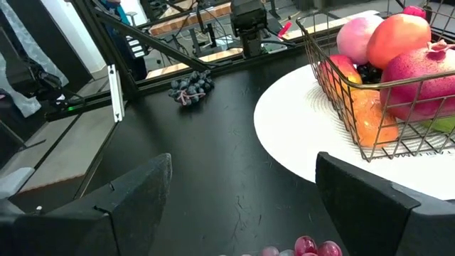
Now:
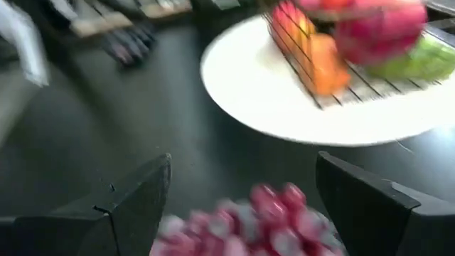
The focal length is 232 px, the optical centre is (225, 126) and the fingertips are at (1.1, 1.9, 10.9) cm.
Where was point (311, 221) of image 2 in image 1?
out of view
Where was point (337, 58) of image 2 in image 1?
[384, 114]
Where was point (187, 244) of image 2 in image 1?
out of view
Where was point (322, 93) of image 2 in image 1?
[367, 145]
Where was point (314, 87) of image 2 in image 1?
[358, 139]
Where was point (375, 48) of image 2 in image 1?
[421, 109]
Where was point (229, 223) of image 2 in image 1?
out of view
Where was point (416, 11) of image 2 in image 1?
out of view
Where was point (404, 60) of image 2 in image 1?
out of view
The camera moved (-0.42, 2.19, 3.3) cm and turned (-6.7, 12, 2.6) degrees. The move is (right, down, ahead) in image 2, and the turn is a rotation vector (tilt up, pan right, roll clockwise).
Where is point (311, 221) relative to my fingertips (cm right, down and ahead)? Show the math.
Same point in image 1: out of view, so can't triangulate
Estimated depth ≈ 14.7 cm
Right of the camera = (x - centre x) × depth / focal length = (311 - 225) × 14.7 / 232 = 5.4 cm
Down from the camera = (y - centre y) × depth / focal length = (221 - 126) × 14.7 / 232 = 6.0 cm
Offset = (right, down, depth) - fingertips = (5.4, 6.0, 14.7) - (1.1, 1.9, 10.9) = (4.3, 4.1, 3.8) cm
If I closed now, would that point be between the fingertips? no
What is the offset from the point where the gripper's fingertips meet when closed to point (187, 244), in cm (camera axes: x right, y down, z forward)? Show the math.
Same point in image 1: out of view, so can't triangulate
Estimated depth ≈ 16.5 cm
Right of the camera = (x - centre x) × depth / focal length = (187 - 225) × 16.5 / 232 = -2.7 cm
Down from the camera = (y - centre y) × depth / focal length = (244 - 126) × 16.5 / 232 = 8.4 cm
Offset = (right, down, depth) - fingertips = (-2.7, 8.4, 16.5) - (1.1, 1.9, 10.9) = (-3.8, 6.5, 5.6) cm
If I closed now, would that point be between the fingertips? no
